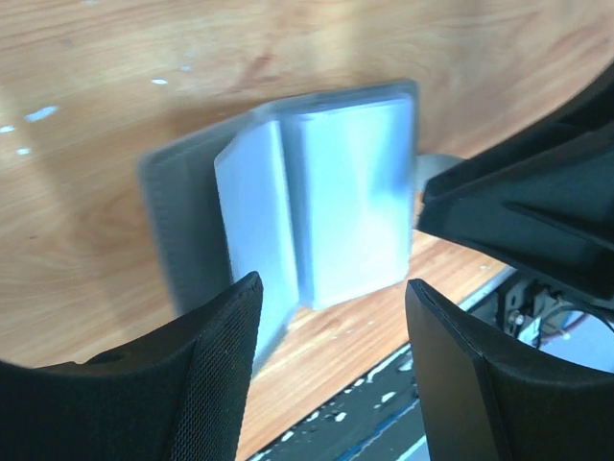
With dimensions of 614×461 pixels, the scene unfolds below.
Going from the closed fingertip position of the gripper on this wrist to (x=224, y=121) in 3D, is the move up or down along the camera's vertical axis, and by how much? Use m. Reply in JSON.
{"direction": "up", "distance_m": 0.063}

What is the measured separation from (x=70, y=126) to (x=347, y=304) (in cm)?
16.6

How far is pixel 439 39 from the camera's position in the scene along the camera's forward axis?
8.32 inches

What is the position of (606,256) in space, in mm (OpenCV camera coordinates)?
(118, 10, 153)

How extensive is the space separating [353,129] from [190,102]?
0.065 m

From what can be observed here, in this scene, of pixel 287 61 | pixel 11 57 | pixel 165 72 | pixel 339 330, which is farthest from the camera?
pixel 339 330

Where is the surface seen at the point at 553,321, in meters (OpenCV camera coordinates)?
(0.253, 0.093, 0.405)

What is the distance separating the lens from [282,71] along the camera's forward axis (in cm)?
17.4

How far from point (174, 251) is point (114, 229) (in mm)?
35

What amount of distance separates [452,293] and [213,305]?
23.5cm

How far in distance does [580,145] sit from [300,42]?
0.116 m

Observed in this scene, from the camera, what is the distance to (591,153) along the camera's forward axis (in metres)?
0.134

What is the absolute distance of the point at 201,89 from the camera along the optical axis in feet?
0.527

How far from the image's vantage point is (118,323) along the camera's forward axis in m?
0.177

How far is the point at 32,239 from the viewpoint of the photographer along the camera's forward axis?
0.150m

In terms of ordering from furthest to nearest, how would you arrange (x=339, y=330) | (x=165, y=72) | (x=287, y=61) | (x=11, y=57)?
(x=339, y=330), (x=287, y=61), (x=165, y=72), (x=11, y=57)

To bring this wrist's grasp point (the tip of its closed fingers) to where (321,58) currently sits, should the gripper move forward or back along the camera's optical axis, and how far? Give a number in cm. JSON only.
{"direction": "forward", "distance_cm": 3.3}

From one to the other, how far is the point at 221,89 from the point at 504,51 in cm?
17.8

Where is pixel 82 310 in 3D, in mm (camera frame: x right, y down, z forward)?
(-88, 31, 167)

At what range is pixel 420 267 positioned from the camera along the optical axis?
272mm

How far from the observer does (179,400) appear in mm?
73

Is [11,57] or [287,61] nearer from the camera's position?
[11,57]

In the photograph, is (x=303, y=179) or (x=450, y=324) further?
(x=303, y=179)

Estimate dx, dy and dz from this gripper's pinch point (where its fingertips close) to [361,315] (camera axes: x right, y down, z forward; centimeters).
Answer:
(2.4, 3.3, 10.8)

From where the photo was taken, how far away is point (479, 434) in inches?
2.83

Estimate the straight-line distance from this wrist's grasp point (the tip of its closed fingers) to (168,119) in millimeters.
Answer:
87

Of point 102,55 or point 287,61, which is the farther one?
point 287,61
